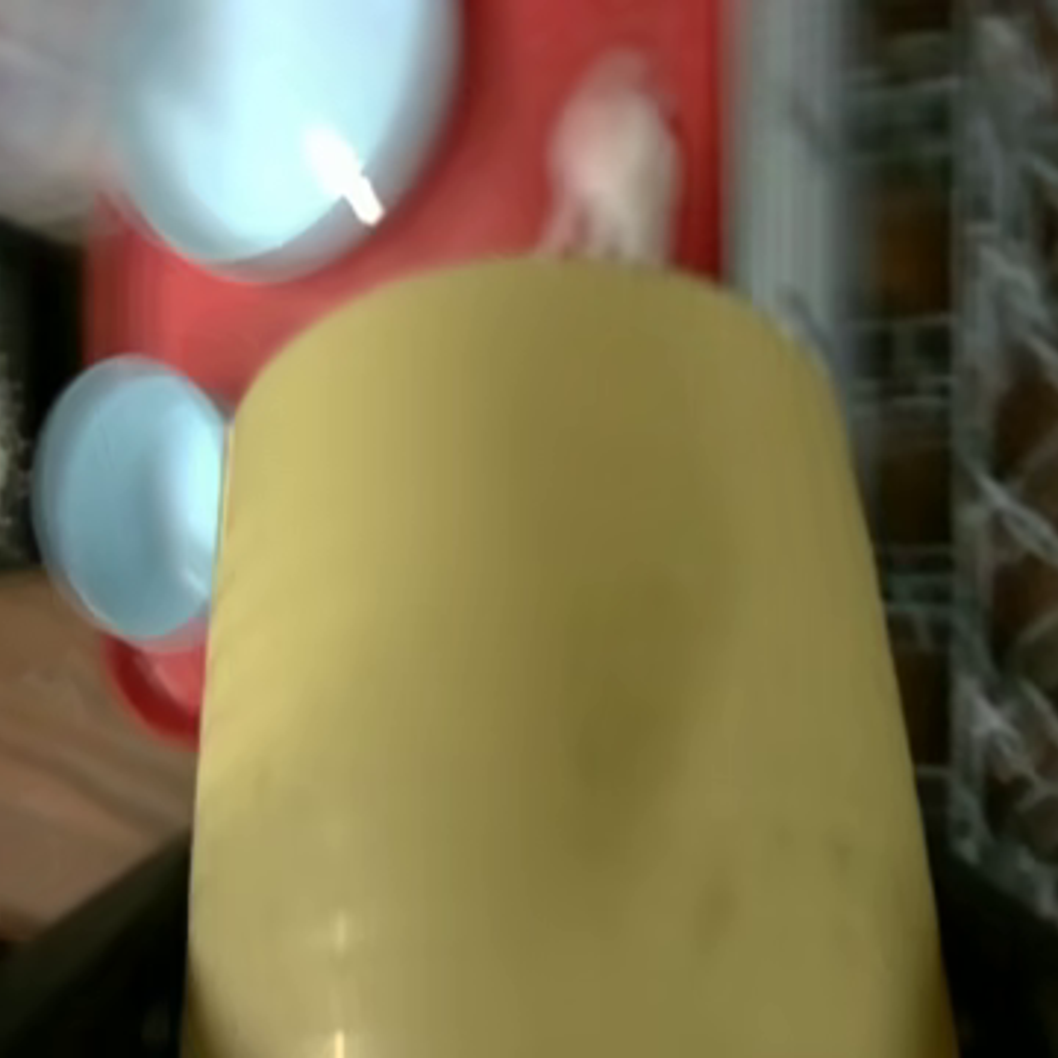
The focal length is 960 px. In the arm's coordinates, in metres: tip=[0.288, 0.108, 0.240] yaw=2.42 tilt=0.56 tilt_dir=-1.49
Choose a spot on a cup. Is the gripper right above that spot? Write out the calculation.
Cup: at (551, 648)
Spot straight below the gripper: (553, 876)
Offset right in the image ≈ 0.010 m
Offset up in the image ≈ 0.027 m
Image right, in the arm's axes = (cos(yaw), sin(yaw)) = (cos(2.42), sin(2.42)) = (-0.751, 0.661)
Image up, in the arm's axes = (-sin(yaw), cos(yaw)) = (-0.661, -0.751)
Move = offset right × image right + offset up × image up = 0.010 × (-0.751, 0.661) + 0.027 × (-0.661, -0.751) = (-0.025, -0.014) m
Goal = tip + move = (0.288, 0.108) + (-0.025, -0.014) = (0.263, 0.094) m
Distance to move = √((-0.025)² + (-0.014)²) = 0.029 m
Lined up (within 0.02 m)? 0.029 ≥ 0.02, so no
